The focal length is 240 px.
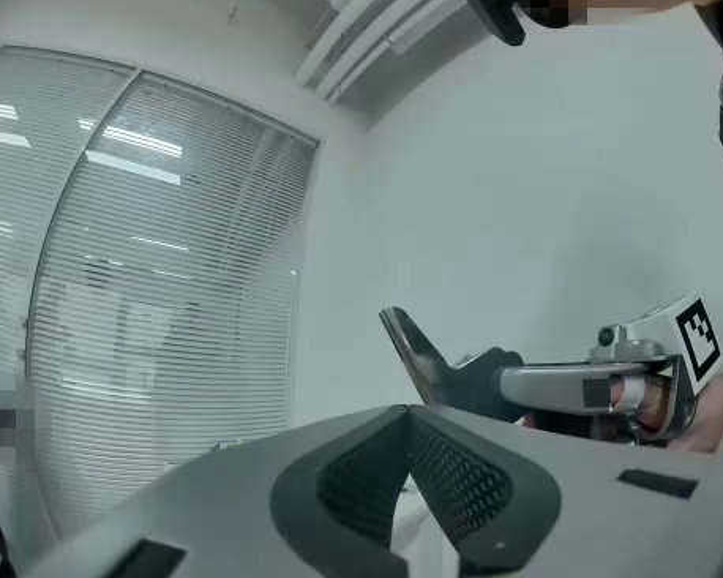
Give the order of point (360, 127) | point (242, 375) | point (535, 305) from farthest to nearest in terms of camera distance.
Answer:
point (360, 127) → point (242, 375) → point (535, 305)

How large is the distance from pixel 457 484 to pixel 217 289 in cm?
104.0

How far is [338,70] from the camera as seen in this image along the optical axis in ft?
3.507

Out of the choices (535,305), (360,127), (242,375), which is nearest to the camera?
(535,305)

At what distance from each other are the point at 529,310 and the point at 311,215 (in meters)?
0.983

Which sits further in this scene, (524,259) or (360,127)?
(360,127)

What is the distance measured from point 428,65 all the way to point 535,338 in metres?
1.540

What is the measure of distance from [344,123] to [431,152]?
717 millimetres

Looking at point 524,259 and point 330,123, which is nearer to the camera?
point 524,259

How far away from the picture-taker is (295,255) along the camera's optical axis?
1.091 metres

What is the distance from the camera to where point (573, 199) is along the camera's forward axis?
0.441m

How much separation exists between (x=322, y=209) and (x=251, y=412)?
0.948 m

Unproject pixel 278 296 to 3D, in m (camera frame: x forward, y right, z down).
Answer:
(1.035, -0.357, 0.030)

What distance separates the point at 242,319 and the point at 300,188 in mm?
658

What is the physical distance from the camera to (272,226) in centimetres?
105.1

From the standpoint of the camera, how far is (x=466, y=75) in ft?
2.571

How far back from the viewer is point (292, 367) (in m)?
1.006

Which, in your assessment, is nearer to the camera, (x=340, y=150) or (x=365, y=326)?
(x=365, y=326)

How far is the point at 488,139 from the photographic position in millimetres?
669

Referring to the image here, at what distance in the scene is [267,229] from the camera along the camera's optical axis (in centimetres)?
103.9

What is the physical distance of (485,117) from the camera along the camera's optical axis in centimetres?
68.9

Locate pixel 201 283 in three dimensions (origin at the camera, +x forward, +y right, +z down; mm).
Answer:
(881, -624, -20)

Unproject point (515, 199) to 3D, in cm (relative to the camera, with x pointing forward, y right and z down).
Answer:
(57.5, 43.9, -26.8)
